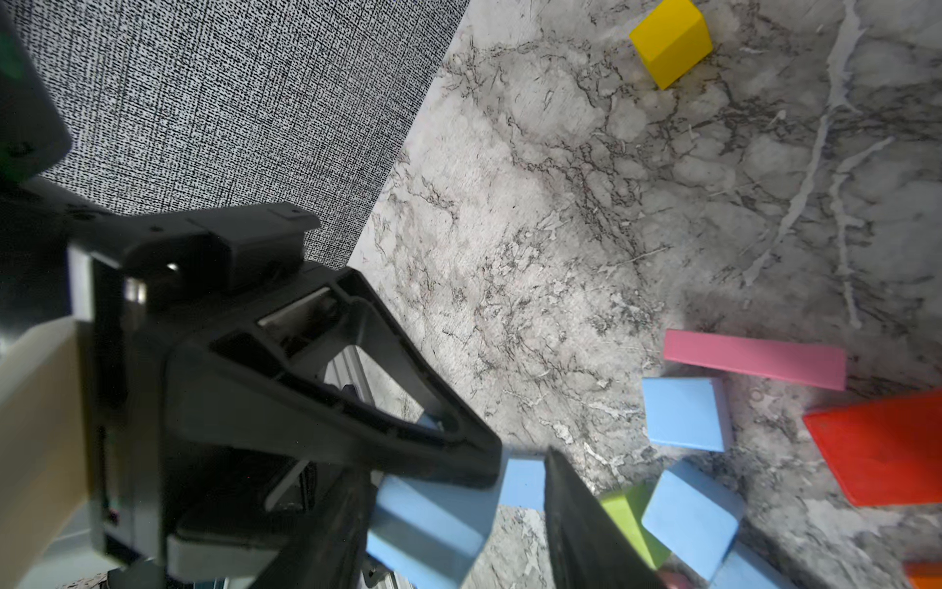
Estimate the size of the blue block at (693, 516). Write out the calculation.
Real span: about 3.7 cm
Edges: (671, 550), (716, 482)
Span in the image = sqrt((716 - 671)^2 + (550 - 482)^2) = 82 px
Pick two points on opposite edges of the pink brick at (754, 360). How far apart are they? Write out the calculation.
Real span: about 1.5 cm
Edges: (753, 374), (758, 339)
Span in the image = sqrt((758 - 753)^2 + (374 - 339)^2) = 35 px
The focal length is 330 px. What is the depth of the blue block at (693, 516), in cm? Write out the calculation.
Distance from the camera = focal length * real span / span in the image = 330 * 3.7 / 82 = 14.9 cm
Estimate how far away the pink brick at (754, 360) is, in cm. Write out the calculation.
Distance from the camera = focal length * real span / span in the image = 330 * 1.5 / 35 = 14.1 cm
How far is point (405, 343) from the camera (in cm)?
12.2
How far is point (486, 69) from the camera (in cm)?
36.7
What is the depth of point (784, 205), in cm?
16.8
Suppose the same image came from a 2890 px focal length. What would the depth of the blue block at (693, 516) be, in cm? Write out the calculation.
Distance from the camera = focal length * real span / span in the image = 2890 * 3.7 / 82 = 130.4 cm
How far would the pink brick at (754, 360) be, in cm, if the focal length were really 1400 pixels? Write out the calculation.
Distance from the camera = focal length * real span / span in the image = 1400 * 1.5 / 35 = 60.0 cm
